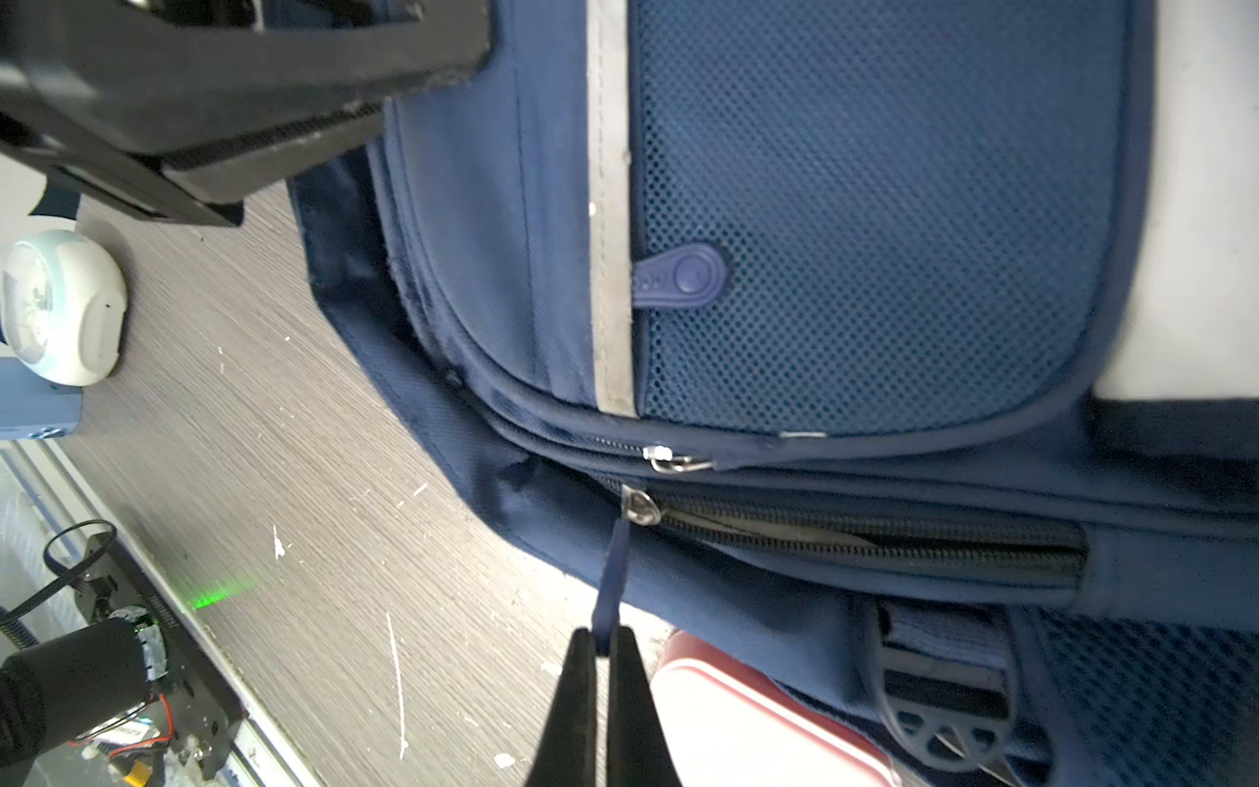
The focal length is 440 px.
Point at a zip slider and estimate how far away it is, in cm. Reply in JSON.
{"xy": [658, 454], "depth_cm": 11.9}
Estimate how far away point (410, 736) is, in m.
0.252
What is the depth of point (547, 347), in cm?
12.1
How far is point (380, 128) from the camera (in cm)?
10.6
